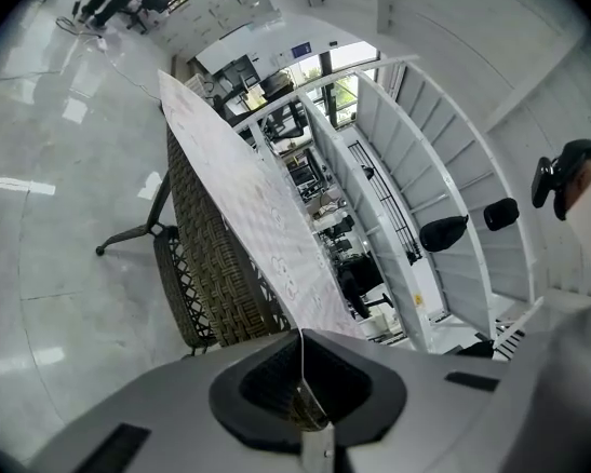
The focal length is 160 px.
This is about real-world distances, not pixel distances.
Measured point to point, pixel 399,170 and pixel 356,208 are 410 millimeters apart.
The depth of pixel 399,170 is 911 millimeters.
The z-distance from the camera to pixel 416,181 is 816 millimeters.
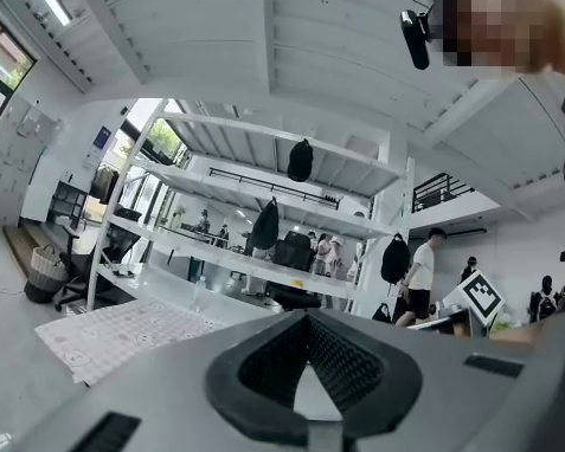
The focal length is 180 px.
Measured point to point, pixel 432,85 and pixel 201,131 are 2018 millimeters apart.
The depth of pixel 145,284 is 1015 millimeters.
The z-distance from the camera to pixel 201,131 is 1240 millimeters.
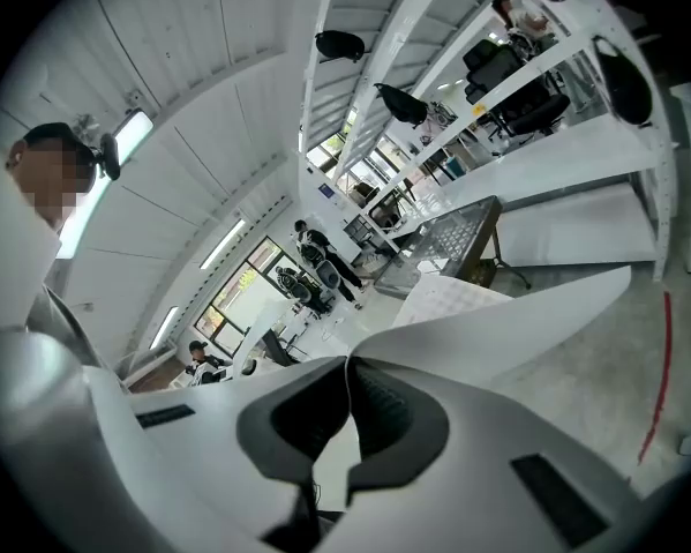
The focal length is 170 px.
Measured point to point, pixel 370,131 and pixel 226,203 are 2354 millimeters apart.
The depth of pixel 474,238 is 551 millimeters.
The z-distance from the camera to pixel 226,203 is 2289 millimeters.
